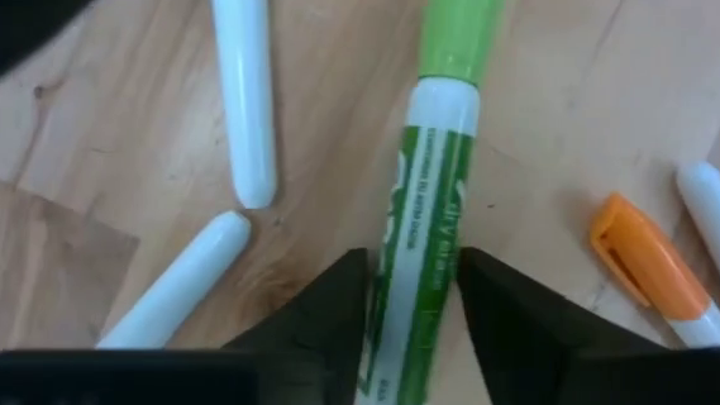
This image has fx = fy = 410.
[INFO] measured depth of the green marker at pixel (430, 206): 8 cm
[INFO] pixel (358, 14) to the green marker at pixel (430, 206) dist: 5 cm
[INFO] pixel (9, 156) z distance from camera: 9 cm
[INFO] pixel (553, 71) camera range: 10 cm
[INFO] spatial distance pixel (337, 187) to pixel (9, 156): 7 cm
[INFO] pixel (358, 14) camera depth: 9 cm
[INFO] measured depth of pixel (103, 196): 10 cm
